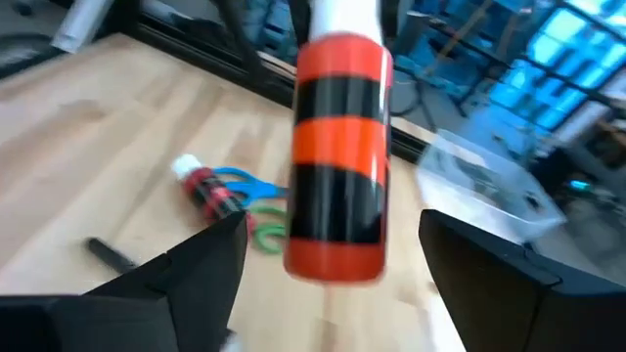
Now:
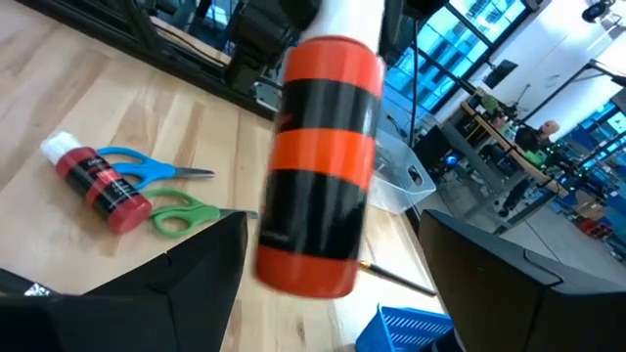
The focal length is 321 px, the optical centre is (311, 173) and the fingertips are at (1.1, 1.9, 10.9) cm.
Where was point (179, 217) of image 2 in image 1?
[279, 234]
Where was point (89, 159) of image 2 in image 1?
[207, 178]
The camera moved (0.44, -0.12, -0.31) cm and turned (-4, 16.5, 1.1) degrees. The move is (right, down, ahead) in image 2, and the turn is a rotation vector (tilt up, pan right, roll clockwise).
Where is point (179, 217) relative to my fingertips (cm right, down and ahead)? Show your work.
Match in image 1: (279, 234)
Lens distortion: small
With the camera's turn undone = (279, 234) rotated by (4, -16.5, -1.1) degrees = (182, 216)
Parallax in x = 182 - 179 = 3 px, too small to triangulate
Estimated depth ≈ 30.7 cm
Right of the camera = (x - centre x) * depth / focal length = (179 - 311) * 30.7 / 321 = -12.6 cm
Down from the camera = (y - centre y) * depth / focal length = (217 - 173) * 30.7 / 321 = 4.2 cm
From the fingertips = (right, down, depth) - fingertips = (-12.6, 4.2, 30.7) - (1.1, 1.9, 10.9) = (-13.7, 2.3, 19.8) cm
Between the fingers? no
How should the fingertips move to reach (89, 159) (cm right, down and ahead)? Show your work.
Match in image 1: (207, 178)
Lens distortion: small
With the camera's turn undone = (207, 178) rotated by (4, -16.5, -1.1) degrees = (90, 158)
Parallax in x = 90 - 89 = 1 px, too small to triangulate
Estimated depth ≈ 26.0 cm
Right of the camera ≈ -18.2 cm
Down from the camera ≈ -1.1 cm
From the fingertips = (right, down, depth) - fingertips = (-18.2, -1.1, 26.0) - (1.1, 1.9, 10.9) = (-19.3, -3.0, 15.1) cm
Between the fingers? no
